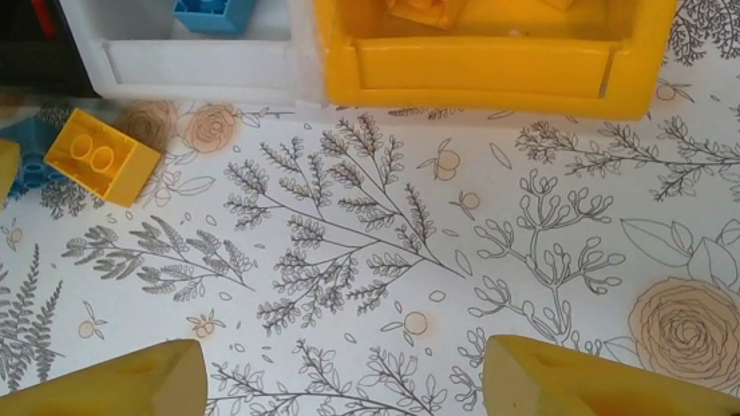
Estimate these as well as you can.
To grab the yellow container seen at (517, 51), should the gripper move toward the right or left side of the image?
Right

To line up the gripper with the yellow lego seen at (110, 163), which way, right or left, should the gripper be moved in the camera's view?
Left

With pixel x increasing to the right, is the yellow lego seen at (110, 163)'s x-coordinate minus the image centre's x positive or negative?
Negative

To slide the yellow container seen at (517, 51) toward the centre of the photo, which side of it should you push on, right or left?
Right

